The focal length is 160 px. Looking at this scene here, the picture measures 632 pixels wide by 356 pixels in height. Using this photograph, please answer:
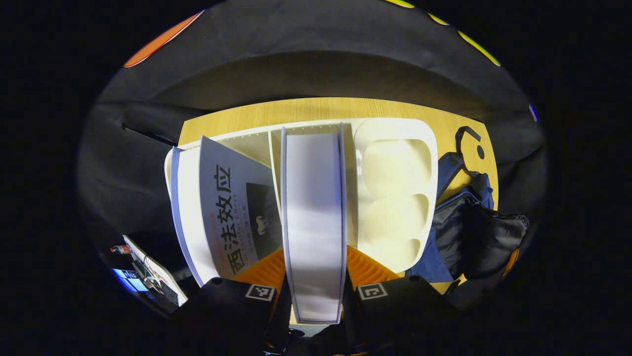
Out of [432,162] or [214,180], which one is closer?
[214,180]

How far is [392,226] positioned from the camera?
154mm

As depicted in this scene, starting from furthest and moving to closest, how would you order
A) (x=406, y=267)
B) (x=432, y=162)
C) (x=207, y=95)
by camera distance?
(x=207, y=95) → (x=406, y=267) → (x=432, y=162)

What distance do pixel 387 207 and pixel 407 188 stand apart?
0.105 feet

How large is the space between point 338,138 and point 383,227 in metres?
0.120

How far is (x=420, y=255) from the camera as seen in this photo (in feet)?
0.523

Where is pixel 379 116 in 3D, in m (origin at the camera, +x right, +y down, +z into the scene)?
(0.147, -0.167, 0.315)

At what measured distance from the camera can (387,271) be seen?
0.084m

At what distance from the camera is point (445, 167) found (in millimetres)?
285

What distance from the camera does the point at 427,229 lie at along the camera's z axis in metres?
0.148

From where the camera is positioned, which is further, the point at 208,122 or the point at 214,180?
the point at 208,122

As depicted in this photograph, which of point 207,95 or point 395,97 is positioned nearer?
point 207,95

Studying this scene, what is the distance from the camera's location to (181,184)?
79 mm

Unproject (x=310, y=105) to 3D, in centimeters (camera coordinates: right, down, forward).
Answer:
(-1.2, -19.4, 32.0)

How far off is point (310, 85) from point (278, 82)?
68 mm

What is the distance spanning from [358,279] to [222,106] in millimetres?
458

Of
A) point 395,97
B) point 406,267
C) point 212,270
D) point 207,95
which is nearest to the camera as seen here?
point 212,270

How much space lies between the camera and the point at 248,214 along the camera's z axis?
0.135 meters

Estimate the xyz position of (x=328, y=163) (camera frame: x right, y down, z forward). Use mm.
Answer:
(8, -12, 98)

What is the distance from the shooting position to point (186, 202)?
7.7 cm

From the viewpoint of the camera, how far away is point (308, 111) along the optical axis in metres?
0.319

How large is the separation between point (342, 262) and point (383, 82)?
0.347 meters

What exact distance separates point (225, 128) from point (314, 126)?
0.308m
